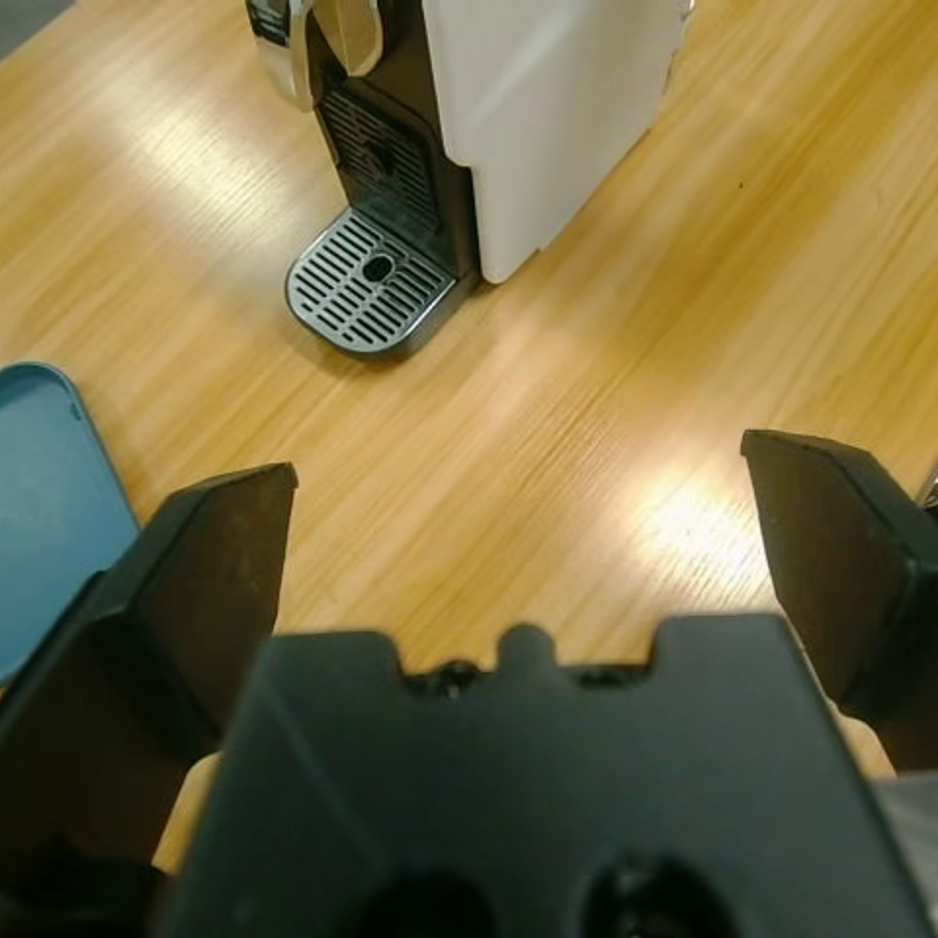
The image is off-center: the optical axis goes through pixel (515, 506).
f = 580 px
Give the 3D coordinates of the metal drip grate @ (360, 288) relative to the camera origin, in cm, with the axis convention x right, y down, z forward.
(-8.9, -12.6, 33.4)
